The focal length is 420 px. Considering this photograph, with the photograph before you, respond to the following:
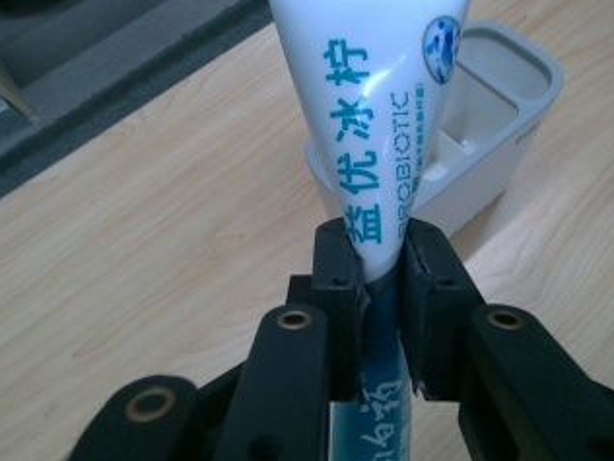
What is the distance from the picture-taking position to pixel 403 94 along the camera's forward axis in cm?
7.4

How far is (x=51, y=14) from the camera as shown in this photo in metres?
1.540

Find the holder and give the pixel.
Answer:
[482,133]

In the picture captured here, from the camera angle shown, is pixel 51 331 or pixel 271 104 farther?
pixel 271 104

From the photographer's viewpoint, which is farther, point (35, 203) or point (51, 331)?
point (35, 203)

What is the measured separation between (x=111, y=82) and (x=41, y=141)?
0.886 ft

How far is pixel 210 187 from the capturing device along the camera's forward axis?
14.82 inches

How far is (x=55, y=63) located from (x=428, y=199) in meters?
1.594

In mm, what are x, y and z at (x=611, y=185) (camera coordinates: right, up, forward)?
(238, 35, 314)

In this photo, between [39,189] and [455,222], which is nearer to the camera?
[455,222]

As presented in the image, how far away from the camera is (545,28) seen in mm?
388

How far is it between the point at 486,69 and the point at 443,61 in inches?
9.05

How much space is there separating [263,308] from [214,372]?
0.057 meters

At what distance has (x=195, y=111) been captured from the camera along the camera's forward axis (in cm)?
41.6

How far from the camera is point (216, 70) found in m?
0.435

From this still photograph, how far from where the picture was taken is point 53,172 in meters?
0.414

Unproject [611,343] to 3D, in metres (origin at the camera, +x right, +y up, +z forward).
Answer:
(0.205, -0.076, 0.269)

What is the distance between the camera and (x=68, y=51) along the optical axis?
144.1 cm

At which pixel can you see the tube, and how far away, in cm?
(377, 121), 7.6 cm
